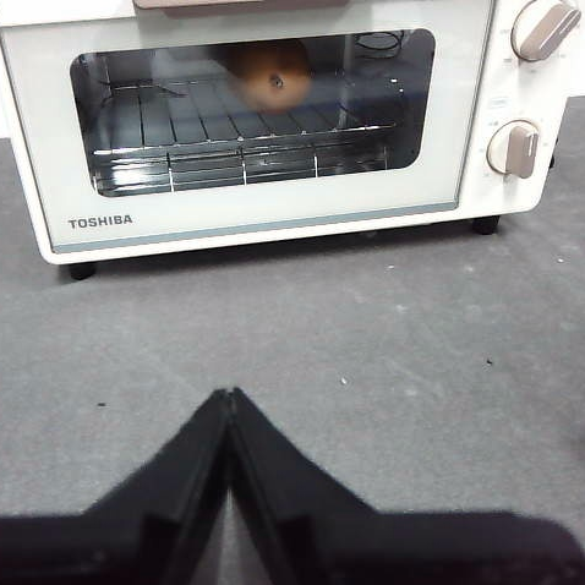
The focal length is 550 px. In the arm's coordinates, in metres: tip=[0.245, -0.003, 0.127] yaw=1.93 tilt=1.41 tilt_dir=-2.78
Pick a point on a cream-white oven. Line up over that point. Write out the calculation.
Cream-white oven: pixel (279, 209)
Where the gripper would land: below the image
Error right in the image ≈ 0.034 m
Error up in the image ≈ 0.272 m
Image right, in the arm's axes = (cos(yaw), sin(yaw)) = (cos(1.93), sin(1.93)) = (-0.352, 0.936)
Image up, in the arm's axes = (-sin(yaw), cos(yaw)) = (-0.936, -0.352)
Move = error right * image right + error up * image up = 0.034 * (-0.352, 0.936) + 0.272 * (-0.936, -0.352) = (-0.267, -0.064) m
New position = tip + move = (0.245, -0.003) + (-0.267, -0.064) = (-0.022, -0.067) m
Length of the move = sqrt((-0.267)^2 + (-0.064)^2) = 0.275 m
Lined up before the move (within 0.02 m)? 0.275 >= 0.02, so no
